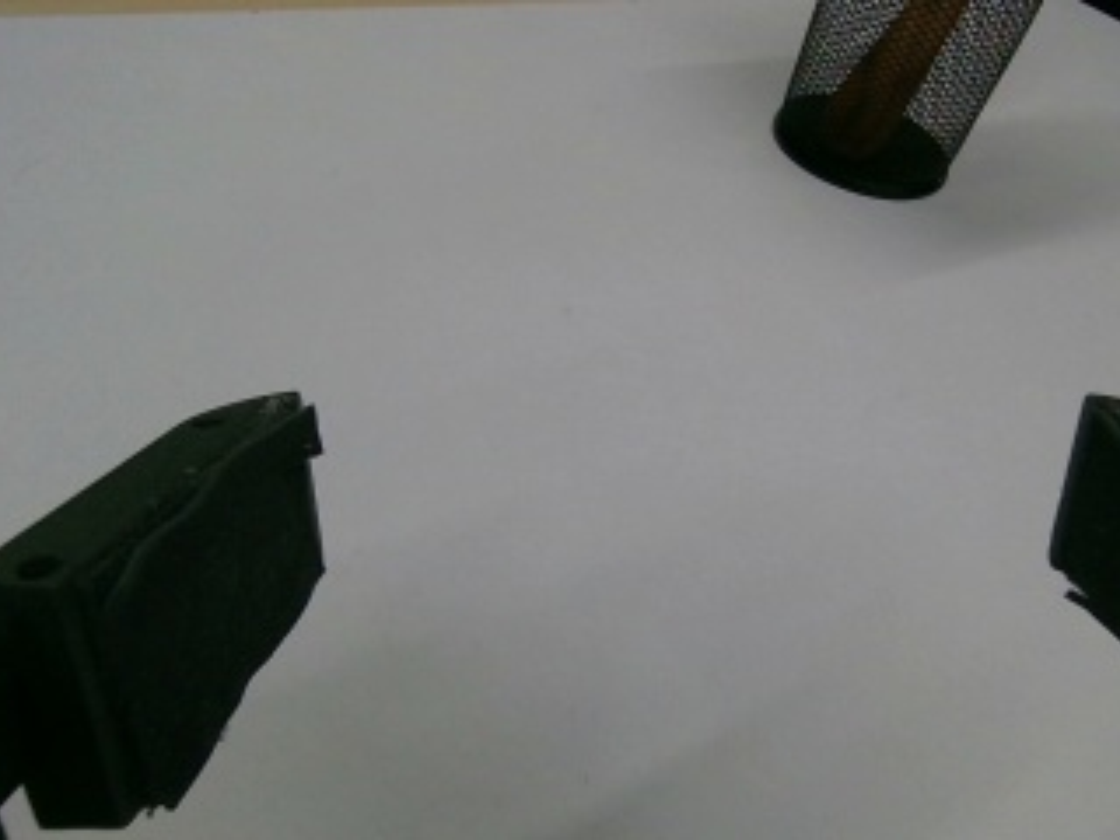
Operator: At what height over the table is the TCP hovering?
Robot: Approximately 7.5 centimetres.
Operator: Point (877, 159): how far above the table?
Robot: Approximately 1.5 centimetres.
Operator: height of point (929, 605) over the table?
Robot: Approximately 0.0 centimetres.
